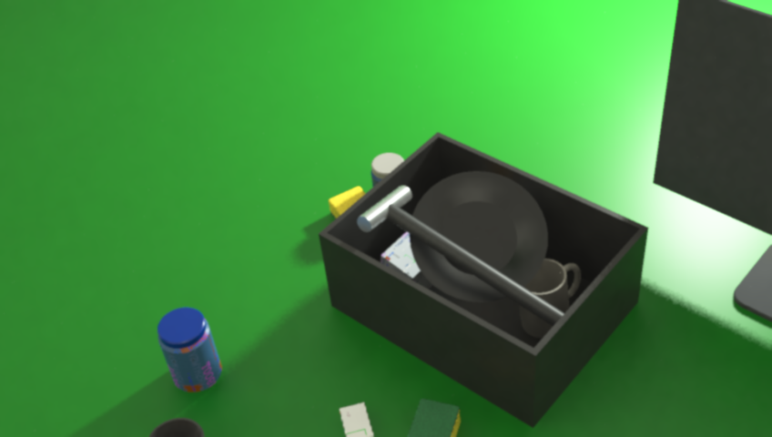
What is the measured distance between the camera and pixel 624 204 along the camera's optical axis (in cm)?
178.0

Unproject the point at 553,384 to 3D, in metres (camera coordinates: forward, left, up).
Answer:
(1.451, -0.242, -0.241)

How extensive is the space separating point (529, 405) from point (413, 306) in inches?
8.66

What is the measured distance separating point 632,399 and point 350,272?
46.3 centimetres

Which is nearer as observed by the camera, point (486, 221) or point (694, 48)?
point (694, 48)

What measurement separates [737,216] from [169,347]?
908 mm

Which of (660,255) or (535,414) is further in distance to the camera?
(660,255)

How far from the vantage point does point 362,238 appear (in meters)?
1.64

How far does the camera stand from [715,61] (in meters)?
1.45

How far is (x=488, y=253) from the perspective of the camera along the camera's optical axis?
5.088ft

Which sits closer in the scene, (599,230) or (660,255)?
(599,230)

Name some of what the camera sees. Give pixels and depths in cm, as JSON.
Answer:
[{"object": "hammer", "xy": [454, 253], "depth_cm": 150.2}, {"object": "plate", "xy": [482, 230], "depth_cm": 156.4}]

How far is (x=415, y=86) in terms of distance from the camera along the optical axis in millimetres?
2083

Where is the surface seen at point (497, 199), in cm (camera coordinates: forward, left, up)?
(157.7, -17.6, 2.9)

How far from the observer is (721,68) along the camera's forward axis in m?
1.45

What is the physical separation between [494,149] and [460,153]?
0.25 meters

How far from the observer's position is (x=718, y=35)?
55.98 inches

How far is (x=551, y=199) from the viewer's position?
1.59m
